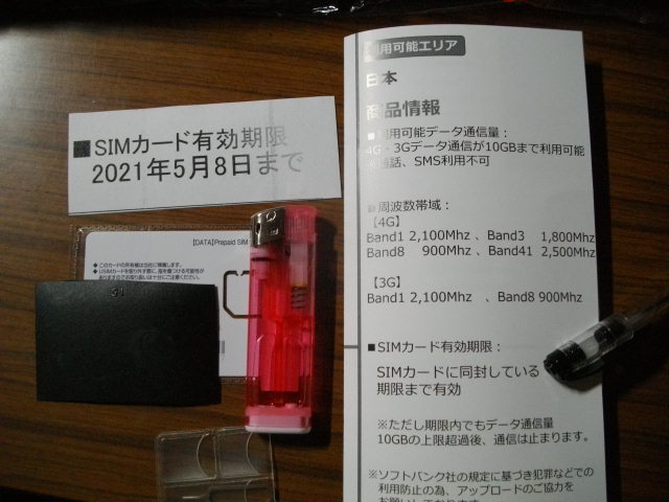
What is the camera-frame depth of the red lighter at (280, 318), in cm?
21.6
